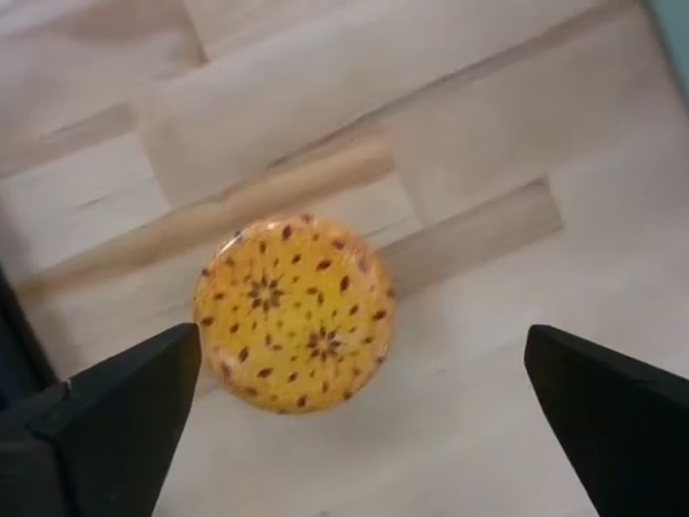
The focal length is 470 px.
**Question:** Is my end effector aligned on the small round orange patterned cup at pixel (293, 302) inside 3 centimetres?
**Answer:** Yep.

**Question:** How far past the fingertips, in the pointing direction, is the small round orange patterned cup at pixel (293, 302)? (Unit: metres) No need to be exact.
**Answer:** 0.03 metres.

